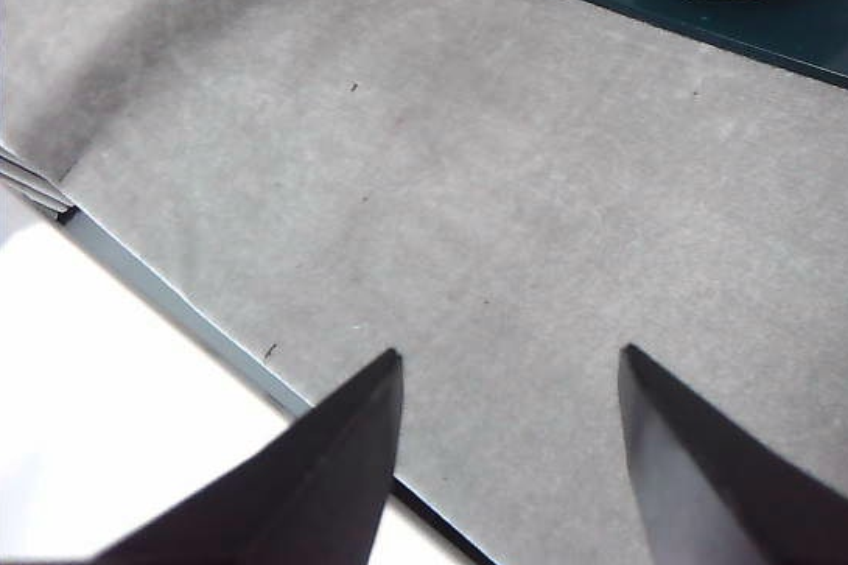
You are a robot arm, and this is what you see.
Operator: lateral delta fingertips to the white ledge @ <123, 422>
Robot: 205 mm left, approximately.
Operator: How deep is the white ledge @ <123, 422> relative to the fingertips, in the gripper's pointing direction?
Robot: About 204 mm, forward only.
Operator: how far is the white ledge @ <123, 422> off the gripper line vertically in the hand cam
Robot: Looks like 173 mm down.
